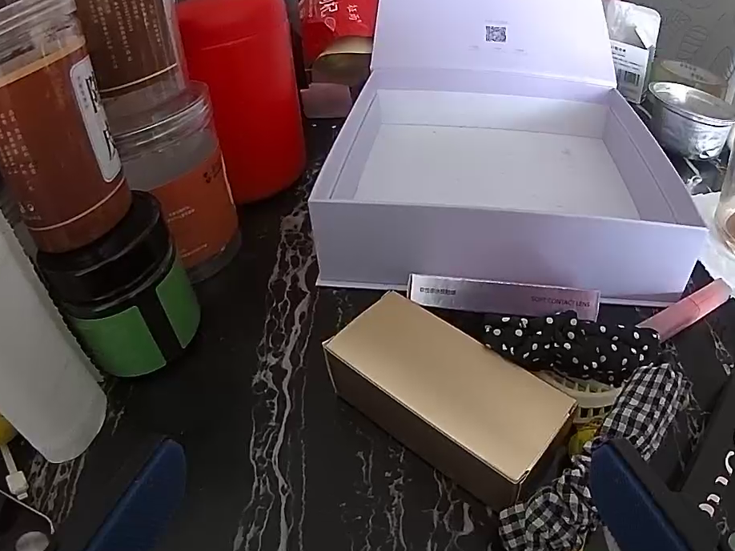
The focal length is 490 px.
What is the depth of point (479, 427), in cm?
17.5
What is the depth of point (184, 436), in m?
0.218
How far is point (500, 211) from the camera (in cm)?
23.9
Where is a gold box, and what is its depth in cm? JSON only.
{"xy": [448, 395], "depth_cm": 18.6}
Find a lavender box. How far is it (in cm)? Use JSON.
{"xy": [504, 162], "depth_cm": 38.2}
